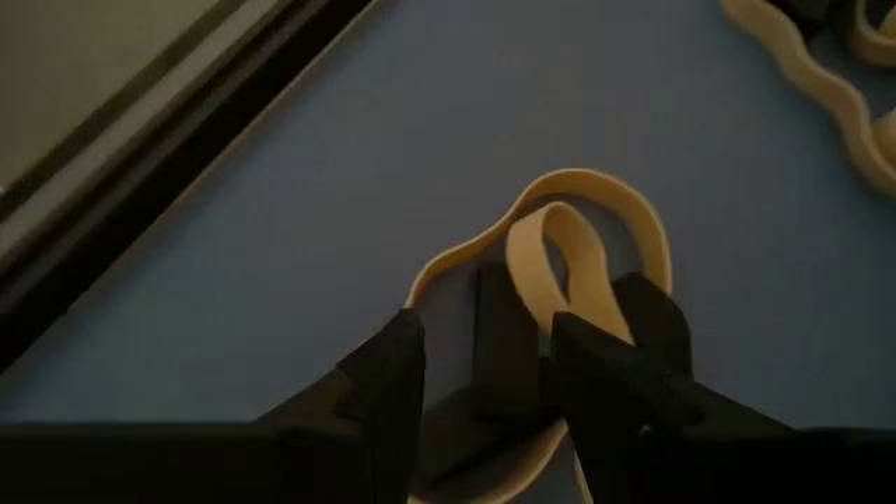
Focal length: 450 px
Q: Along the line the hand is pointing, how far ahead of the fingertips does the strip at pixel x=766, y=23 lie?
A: 136 mm
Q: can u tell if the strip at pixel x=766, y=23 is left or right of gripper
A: Right
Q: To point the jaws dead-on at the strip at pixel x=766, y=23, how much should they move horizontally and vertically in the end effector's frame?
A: Right by 136 mm and up by 86 mm
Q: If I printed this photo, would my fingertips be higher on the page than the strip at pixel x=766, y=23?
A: No
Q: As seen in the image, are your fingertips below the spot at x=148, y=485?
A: No
